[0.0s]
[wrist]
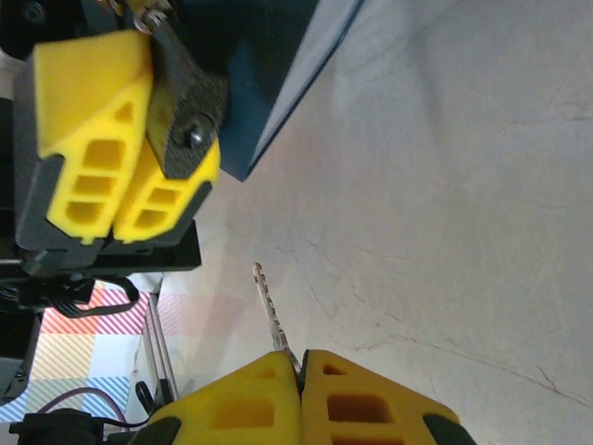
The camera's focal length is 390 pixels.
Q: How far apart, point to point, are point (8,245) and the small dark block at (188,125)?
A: approximately 94 mm
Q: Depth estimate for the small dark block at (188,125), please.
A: approximately 95 mm
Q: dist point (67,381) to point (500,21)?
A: approximately 784 mm
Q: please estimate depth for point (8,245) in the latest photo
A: approximately 137 mm
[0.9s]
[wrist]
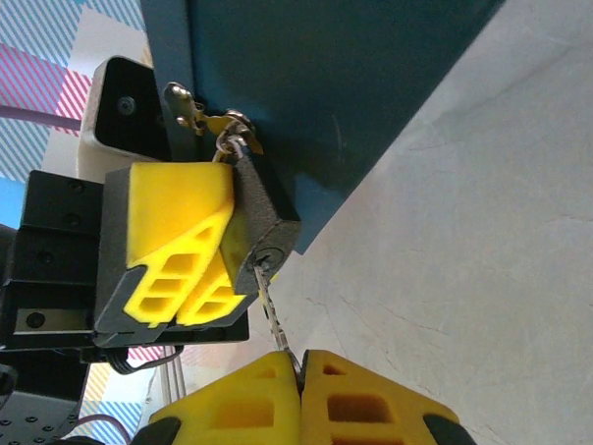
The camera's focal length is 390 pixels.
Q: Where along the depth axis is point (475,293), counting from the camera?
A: approximately 159 mm
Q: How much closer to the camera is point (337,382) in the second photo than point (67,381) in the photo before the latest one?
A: 586 mm
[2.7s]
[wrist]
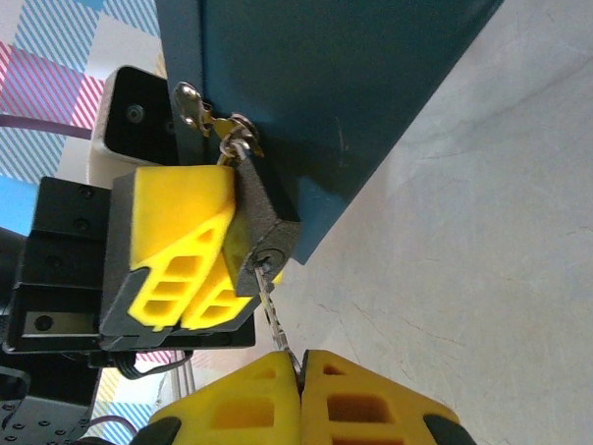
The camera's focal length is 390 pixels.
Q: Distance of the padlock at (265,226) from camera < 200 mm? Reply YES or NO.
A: YES
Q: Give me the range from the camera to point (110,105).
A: approximately 171 mm
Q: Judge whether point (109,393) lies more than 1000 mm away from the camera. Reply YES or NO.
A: NO
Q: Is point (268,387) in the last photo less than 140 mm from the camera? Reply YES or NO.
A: YES
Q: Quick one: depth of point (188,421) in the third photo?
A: approximately 61 mm
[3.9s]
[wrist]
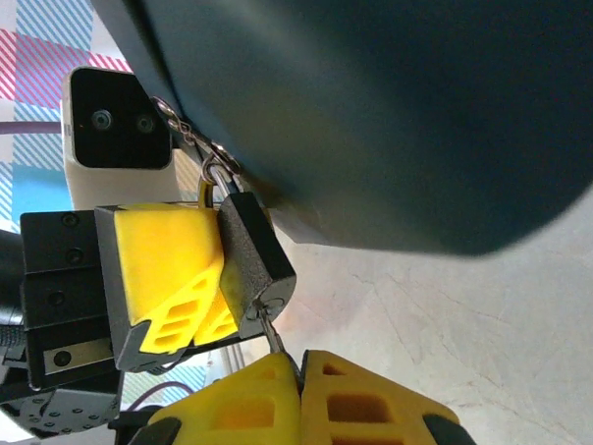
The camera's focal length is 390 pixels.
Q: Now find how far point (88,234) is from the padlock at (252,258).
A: approximately 94 mm
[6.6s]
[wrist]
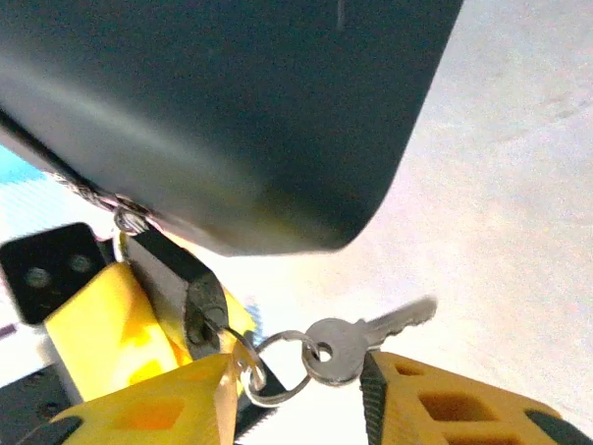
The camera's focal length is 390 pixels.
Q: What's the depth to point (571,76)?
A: approximately 95 mm
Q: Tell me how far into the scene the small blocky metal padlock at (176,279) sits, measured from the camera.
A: approximately 98 mm
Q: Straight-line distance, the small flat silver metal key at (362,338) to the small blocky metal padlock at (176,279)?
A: approximately 50 mm
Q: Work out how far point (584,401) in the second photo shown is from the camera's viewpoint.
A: approximately 116 mm
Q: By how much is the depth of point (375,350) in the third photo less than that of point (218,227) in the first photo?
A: 188 mm
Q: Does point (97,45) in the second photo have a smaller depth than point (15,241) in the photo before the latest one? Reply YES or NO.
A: NO
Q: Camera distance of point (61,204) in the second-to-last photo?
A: approximately 580 mm
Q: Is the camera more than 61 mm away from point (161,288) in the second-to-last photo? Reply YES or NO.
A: YES
